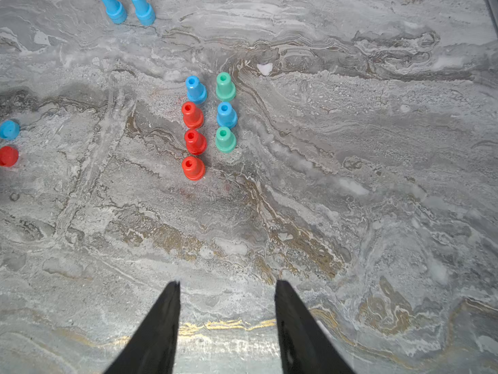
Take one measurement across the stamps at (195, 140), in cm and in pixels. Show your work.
Real span ≈ 3.3 cm
Edge pixels: (193, 129), (198, 155)
Span in pixels = √((198 − 193)² + (155 − 129)²) = 26 px
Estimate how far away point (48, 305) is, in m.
0.268
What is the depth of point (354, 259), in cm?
24.9
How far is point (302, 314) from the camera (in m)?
0.073
